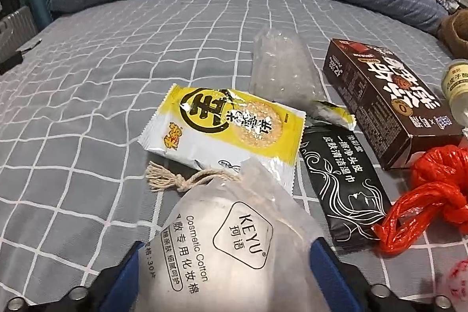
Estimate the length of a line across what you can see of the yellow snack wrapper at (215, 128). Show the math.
Actual size ≈ 10.9 cm
Endpoints: (155, 112), (298, 152)
Apparent size = √((298 − 155)² + (152 − 112)²) = 148 px
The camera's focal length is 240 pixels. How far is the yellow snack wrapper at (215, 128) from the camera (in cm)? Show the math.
Depth = focal length × actual size ÷ apparent size = 240 × 10.9 ÷ 148 = 17.7 cm
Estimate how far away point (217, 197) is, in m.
0.117
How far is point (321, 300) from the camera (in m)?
0.099
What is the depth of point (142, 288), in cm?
10.2
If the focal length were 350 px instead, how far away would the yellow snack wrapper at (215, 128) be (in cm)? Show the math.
Depth = focal length × actual size ÷ apparent size = 350 × 10.9 ÷ 148 = 25.8 cm
